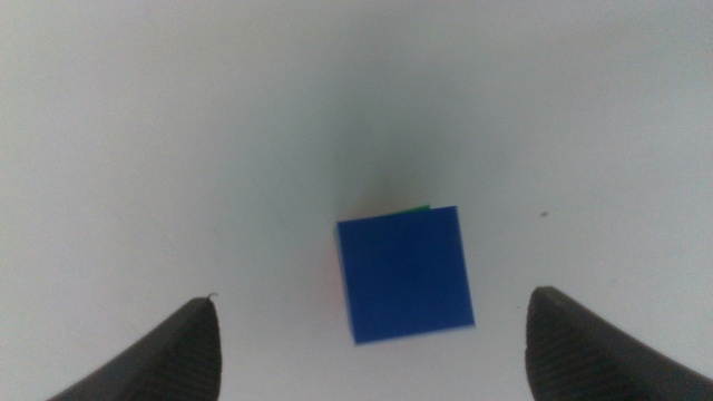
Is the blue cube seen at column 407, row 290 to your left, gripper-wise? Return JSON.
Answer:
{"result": false}
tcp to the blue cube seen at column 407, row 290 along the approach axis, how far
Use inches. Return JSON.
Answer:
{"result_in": 3.4}
